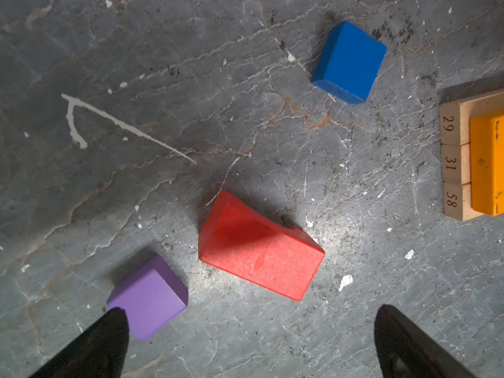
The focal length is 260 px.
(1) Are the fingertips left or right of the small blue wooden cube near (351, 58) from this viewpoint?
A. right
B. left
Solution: B
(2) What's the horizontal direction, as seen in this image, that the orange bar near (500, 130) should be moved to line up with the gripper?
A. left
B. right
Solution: A
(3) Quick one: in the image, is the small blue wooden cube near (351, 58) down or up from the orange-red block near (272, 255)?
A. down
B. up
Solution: B
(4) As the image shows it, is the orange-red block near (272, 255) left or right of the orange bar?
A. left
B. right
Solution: A
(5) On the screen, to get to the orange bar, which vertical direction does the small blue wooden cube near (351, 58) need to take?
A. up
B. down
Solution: B
